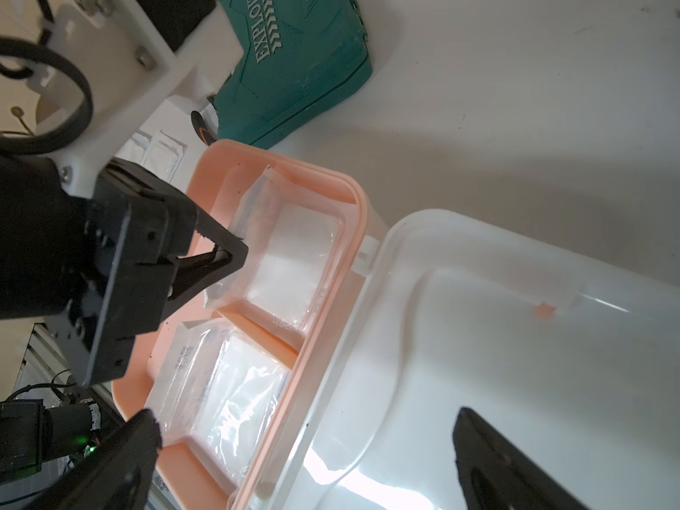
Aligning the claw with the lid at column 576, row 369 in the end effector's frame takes 18.9 centimetres right and 6.6 centimetres down.
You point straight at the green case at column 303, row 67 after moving 0.1 centimetres right and 11.8 centimetres up.
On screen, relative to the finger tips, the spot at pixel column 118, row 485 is lower.
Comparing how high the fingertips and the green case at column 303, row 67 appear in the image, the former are lower.
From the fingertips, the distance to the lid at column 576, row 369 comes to 21.9 centimetres.
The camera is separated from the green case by 31.4 centimetres.
